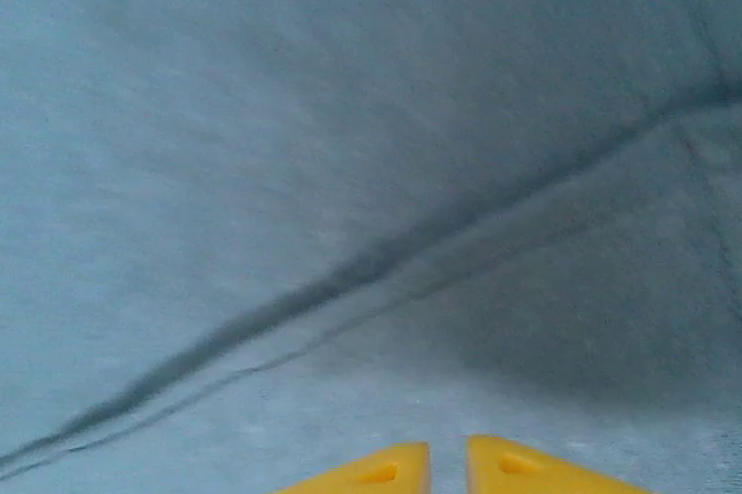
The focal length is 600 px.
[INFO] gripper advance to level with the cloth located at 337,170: 3.1 cm
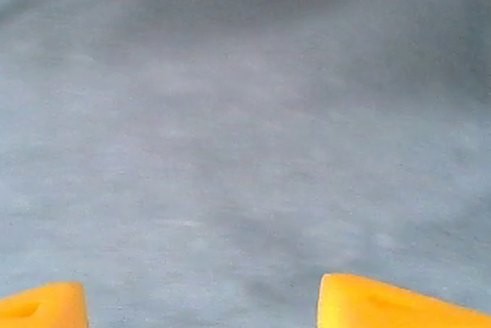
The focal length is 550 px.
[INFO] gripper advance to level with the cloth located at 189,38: 5.9 cm
